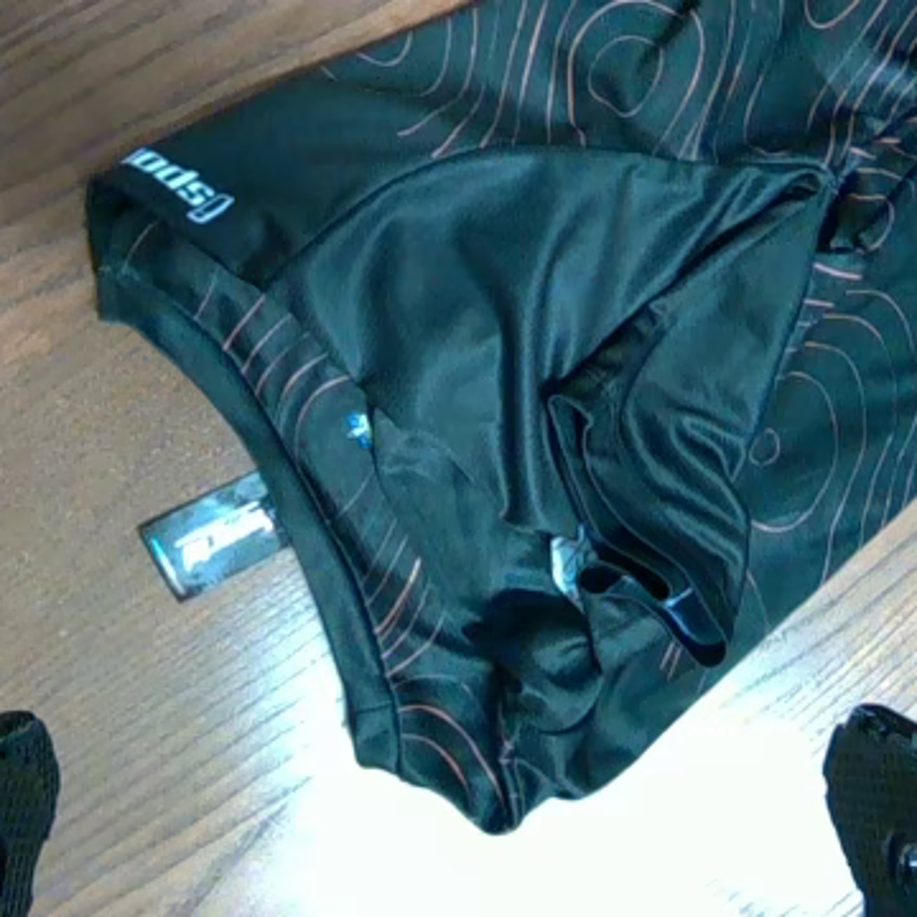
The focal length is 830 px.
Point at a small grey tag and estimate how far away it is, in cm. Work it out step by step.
Position in the image: (210, 541)
Edges: (159, 564), (271, 508)
Size in the image = √((271 − 159)² + (564 − 508)²) = 125 px
Real size ≈ 4.3 cm
Distance = focal length × real size ÷ size in the image = 830 × 4.3 ÷ 125 = 28.6 cm
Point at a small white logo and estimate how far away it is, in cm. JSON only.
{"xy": [174, 177], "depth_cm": 27.5}
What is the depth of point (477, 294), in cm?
29.7
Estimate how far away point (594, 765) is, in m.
0.314
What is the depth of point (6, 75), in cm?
27.5
